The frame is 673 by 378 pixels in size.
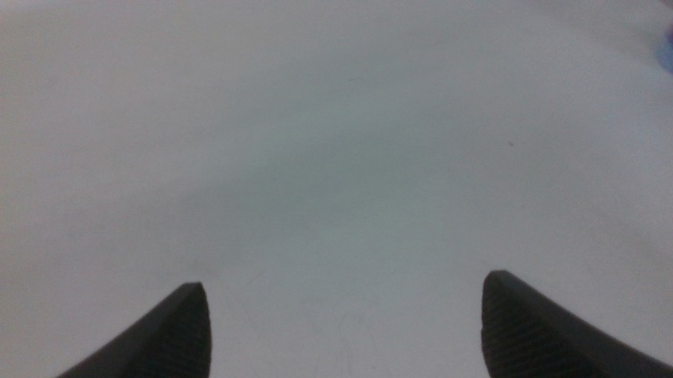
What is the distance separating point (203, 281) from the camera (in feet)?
1.098

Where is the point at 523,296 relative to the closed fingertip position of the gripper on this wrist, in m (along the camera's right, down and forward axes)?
(0.035, -0.009, -0.019)

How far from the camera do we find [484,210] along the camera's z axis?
401 mm

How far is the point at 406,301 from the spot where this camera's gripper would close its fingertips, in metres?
0.231

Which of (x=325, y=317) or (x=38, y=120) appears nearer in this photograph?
(x=325, y=317)

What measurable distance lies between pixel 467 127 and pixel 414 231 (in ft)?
0.468

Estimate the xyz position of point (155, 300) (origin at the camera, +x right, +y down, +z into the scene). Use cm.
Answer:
(-12.2, 7.5, 32.2)

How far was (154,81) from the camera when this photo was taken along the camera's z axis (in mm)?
465

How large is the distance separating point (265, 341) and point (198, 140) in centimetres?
19.5

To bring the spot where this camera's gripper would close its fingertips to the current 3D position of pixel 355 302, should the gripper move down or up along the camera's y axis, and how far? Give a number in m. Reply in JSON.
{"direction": "down", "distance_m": 0.049}

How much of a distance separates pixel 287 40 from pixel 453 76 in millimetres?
187

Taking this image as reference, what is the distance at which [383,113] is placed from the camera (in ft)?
1.535

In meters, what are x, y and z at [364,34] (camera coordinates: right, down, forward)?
(0.033, -0.180, 0.554)

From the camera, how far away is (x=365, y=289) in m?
0.344

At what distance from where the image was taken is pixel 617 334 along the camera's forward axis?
34.0 centimetres

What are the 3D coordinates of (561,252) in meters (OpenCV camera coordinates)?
(0.178, 0.050, 0.380)

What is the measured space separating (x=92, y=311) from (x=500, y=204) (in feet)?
1.050

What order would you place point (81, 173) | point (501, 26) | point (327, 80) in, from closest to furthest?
point (81, 173), point (327, 80), point (501, 26)

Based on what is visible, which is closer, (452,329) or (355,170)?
(452,329)

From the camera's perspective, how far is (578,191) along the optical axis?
421 millimetres

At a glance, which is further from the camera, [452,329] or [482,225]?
[482,225]

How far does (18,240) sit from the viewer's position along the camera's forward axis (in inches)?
13.39

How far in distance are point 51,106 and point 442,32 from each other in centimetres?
42.3

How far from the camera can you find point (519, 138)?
46.0 cm

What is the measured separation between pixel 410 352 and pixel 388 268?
6.4 centimetres

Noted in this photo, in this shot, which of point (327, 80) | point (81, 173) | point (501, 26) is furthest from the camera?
point (501, 26)

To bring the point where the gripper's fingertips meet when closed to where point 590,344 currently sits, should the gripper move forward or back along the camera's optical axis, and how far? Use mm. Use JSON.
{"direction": "back", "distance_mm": 38}
